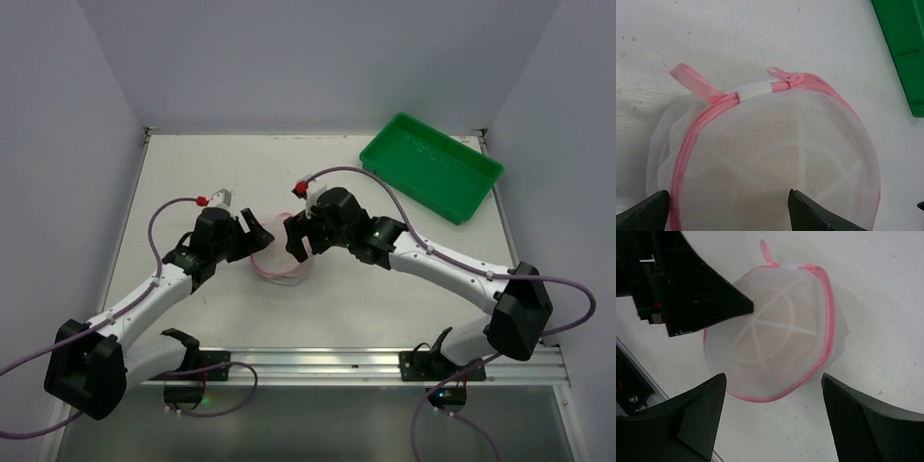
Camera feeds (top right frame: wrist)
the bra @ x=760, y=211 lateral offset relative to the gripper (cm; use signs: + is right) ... +1.7
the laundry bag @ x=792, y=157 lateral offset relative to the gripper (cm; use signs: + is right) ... +3.8
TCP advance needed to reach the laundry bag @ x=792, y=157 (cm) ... 2.0
